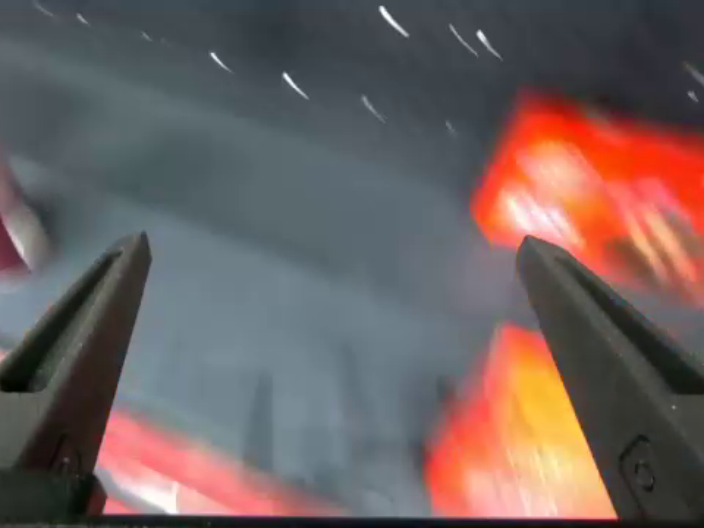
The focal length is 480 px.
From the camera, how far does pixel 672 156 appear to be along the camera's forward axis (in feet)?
1.170

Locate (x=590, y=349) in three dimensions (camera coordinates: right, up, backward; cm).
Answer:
(4.6, -1.7, -9.8)

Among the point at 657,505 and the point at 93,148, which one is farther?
the point at 93,148

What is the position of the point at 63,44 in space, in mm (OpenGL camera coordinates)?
(-284, 217, -449)

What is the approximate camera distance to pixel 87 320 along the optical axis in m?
0.084

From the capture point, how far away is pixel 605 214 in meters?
0.386

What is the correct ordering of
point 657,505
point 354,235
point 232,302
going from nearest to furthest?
point 657,505, point 232,302, point 354,235

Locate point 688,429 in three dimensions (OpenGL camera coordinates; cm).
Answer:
(4.9, -2.4, -7.6)

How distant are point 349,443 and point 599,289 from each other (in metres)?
0.220

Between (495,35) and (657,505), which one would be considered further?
(495,35)

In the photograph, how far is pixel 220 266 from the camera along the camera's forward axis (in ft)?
1.164

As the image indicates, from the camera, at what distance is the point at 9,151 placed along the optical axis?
0.382 m

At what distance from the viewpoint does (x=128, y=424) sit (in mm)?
271

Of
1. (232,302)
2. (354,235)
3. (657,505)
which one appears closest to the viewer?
(657,505)

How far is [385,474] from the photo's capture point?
28.5 cm

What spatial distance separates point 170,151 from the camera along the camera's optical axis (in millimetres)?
424

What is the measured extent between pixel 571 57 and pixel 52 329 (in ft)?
1.207

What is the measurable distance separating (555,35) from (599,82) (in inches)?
1.87

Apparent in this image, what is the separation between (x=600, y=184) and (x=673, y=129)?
6.2 cm

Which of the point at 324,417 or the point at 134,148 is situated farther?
the point at 134,148

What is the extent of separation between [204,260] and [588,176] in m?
0.287

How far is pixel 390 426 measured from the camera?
0.305 meters

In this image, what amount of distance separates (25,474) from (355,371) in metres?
0.273
